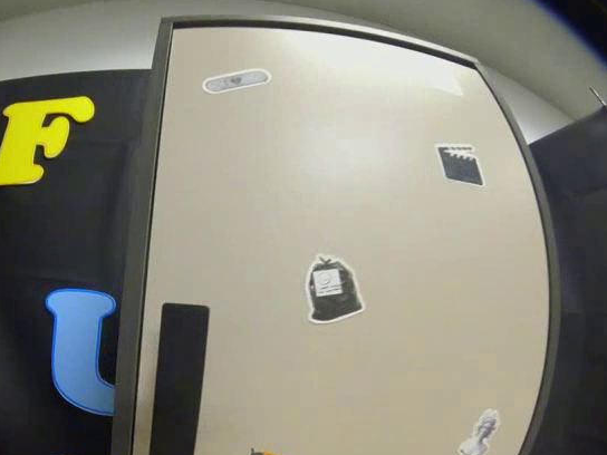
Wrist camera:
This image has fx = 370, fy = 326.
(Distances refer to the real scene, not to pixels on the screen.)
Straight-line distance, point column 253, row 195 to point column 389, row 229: 10.1 cm.
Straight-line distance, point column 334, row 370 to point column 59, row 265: 68.5 cm.
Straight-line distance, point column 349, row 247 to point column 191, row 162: 13.3 cm.
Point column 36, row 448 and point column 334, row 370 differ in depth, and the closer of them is point column 334, row 370.
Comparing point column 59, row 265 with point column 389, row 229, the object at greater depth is point column 59, row 265.
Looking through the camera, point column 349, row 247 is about 25.1 cm away.
